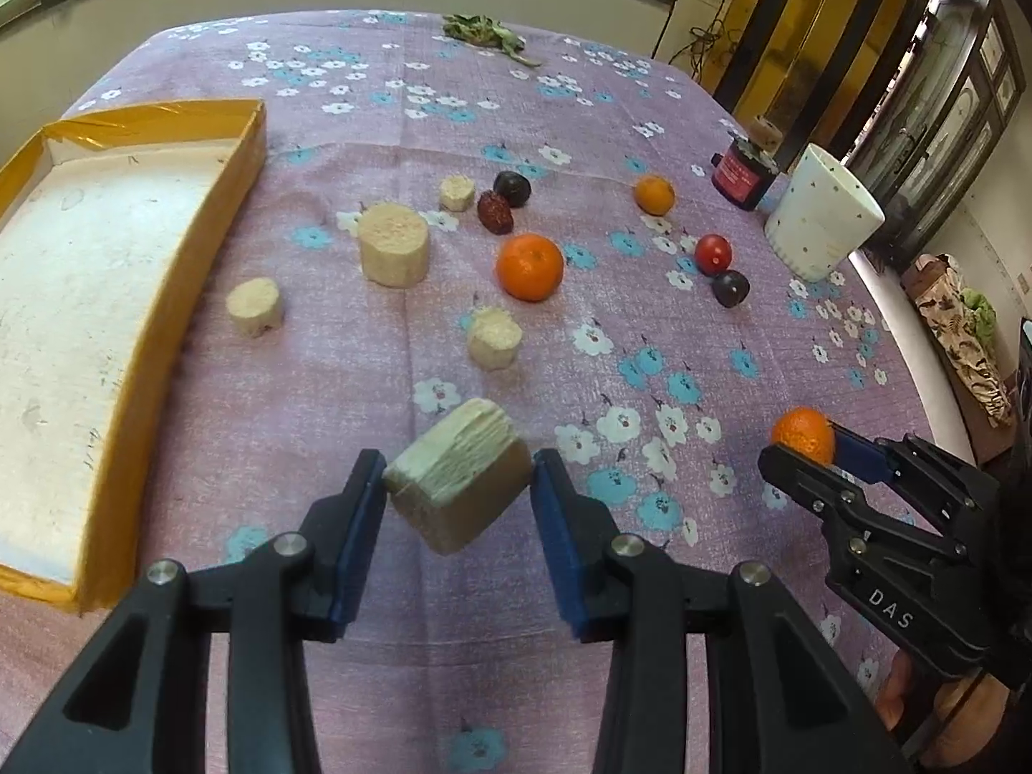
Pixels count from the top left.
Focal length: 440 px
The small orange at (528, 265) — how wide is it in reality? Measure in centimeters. 3
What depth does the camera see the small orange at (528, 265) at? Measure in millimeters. 217
